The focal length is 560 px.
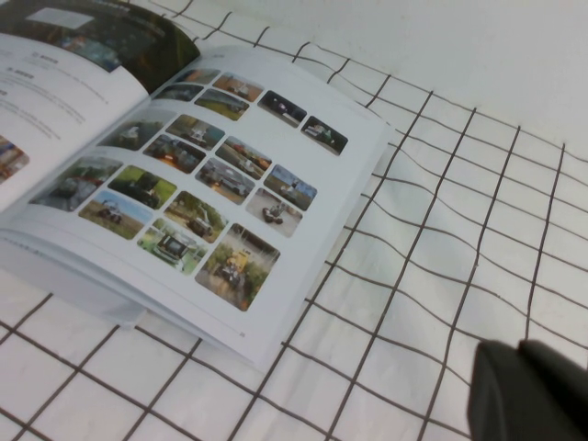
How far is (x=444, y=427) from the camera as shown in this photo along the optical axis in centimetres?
34.3

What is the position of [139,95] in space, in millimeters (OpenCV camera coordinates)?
(-138, -124, 504)

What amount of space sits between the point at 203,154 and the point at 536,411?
0.37 metres

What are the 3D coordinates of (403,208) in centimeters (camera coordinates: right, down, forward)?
(9.4, -2.1, 46.8)

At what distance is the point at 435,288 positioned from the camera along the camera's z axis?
1.361ft

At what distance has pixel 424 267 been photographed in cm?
42.7

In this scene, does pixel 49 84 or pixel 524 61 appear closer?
pixel 49 84

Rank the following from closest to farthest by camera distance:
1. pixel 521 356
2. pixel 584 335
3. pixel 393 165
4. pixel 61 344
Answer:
pixel 521 356 < pixel 61 344 < pixel 584 335 < pixel 393 165

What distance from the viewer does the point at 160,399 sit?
1.065 feet

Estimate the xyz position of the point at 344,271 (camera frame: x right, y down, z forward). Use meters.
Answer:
(0.039, 0.029, 0.413)

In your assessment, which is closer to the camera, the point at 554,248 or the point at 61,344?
the point at 61,344

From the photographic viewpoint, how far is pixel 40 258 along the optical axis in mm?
369

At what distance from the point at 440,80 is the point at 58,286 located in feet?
1.42

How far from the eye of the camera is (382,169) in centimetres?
49.7

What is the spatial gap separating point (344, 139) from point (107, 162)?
8.05 inches

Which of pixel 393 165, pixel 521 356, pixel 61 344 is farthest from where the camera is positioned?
pixel 393 165

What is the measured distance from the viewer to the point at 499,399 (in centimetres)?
9.6

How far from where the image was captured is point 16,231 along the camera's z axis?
1.181 ft

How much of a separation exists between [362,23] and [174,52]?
199mm

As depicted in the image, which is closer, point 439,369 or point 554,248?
point 439,369

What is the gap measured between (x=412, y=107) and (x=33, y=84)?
354mm

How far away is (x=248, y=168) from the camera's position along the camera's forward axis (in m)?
0.43

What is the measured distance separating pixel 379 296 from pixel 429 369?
6.2 centimetres
